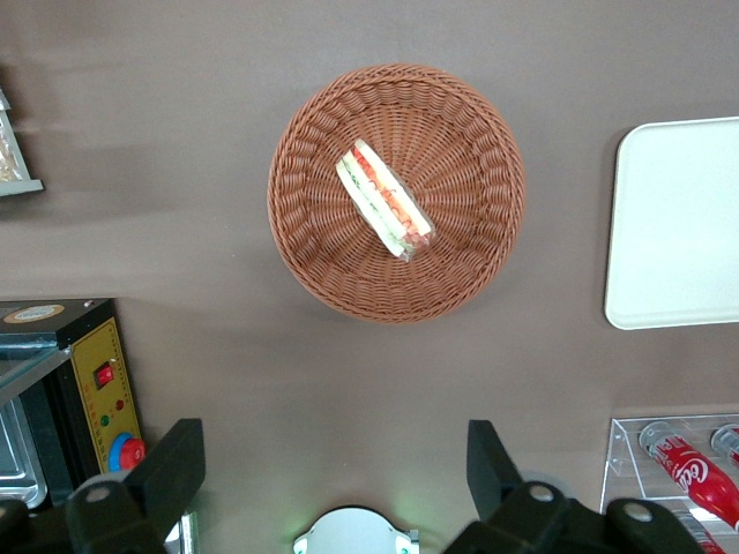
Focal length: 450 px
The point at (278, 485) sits 27.4in from the camera.
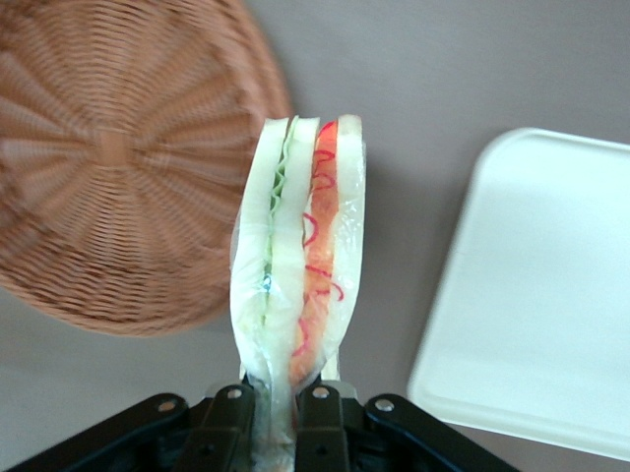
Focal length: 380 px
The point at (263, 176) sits 5.9in from the camera.
